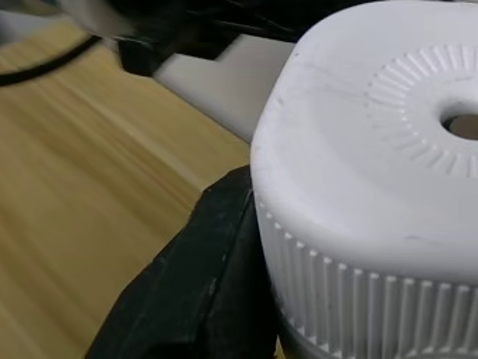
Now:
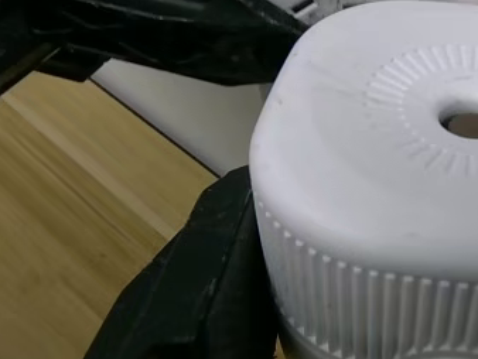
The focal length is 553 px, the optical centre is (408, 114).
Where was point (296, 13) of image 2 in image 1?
out of view
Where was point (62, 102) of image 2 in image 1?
[149, 111]
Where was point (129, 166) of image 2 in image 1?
[211, 165]
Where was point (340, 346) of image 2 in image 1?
on the gripper
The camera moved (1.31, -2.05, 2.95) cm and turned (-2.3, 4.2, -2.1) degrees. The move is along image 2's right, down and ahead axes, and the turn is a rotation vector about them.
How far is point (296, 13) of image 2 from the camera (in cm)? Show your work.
Same point in image 1: out of view, so can't triangulate
Estimated depth ≈ 12.8 cm
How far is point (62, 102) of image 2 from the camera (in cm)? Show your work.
Same point in image 1: (149, 111)
Lens distortion: too large to triangulate
Estimated depth ≈ 42.1 cm
